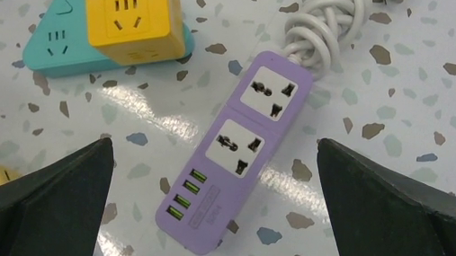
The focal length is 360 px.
Moving sideways, through which edge could the yellow cube located at 133,1 leave the frame only after the longer trip: left or right? -> right
Turn the image a quarter turn anticlockwise: which of the yellow cube located at 133,1 or the purple power strip located at 211,189 is then nearer the right-hand edge? -> the purple power strip
If only the left half of the picture were blacked out, would the yellow cube located at 133,1 be mostly blacked out too? -> yes
Reading the scene left to right like a line of text, which comes first, the purple power strip located at 211,189 or the teal power strip located at 59,50? -> the teal power strip
If a flashlight at the teal power strip located at 59,50 were aimed straight at the purple power strip located at 211,189, which way across the photo would its beam point, right or left? -> right
